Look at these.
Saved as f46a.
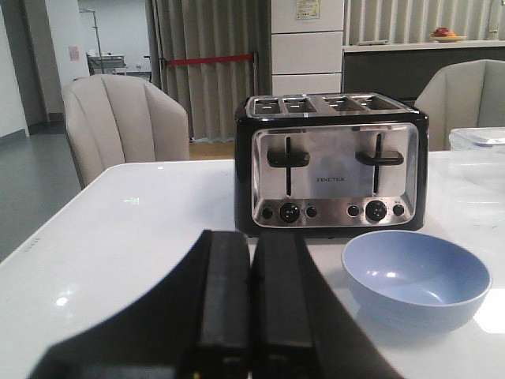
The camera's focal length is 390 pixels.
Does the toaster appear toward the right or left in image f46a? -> right
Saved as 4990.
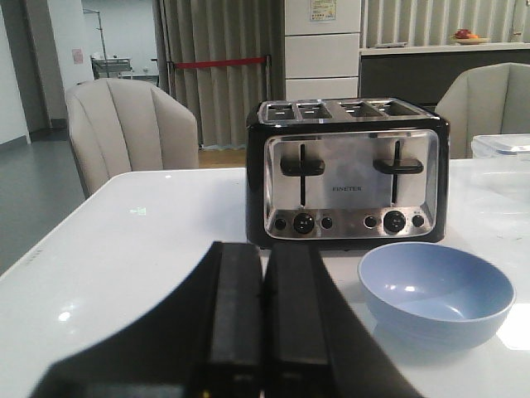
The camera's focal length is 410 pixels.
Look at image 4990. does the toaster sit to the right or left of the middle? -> right
